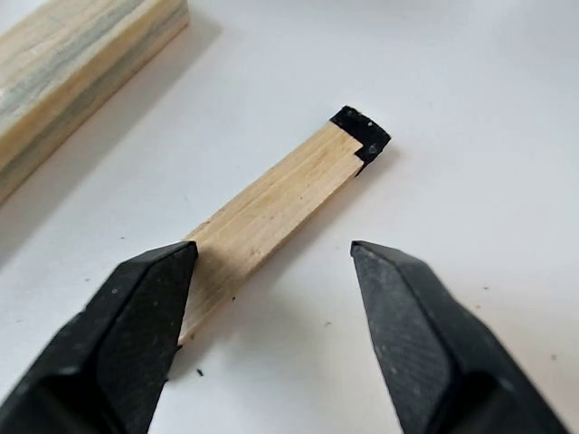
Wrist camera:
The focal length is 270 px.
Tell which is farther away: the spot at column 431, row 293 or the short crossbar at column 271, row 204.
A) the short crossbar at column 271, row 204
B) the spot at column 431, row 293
A) the short crossbar at column 271, row 204
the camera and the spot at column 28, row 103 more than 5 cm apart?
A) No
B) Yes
B) Yes
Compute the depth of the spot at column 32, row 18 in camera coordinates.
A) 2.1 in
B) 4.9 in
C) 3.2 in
B) 4.9 in
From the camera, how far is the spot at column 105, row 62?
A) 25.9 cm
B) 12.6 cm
B) 12.6 cm
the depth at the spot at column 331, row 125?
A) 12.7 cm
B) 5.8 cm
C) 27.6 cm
A) 12.7 cm
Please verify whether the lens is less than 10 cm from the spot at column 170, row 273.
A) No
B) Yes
B) Yes
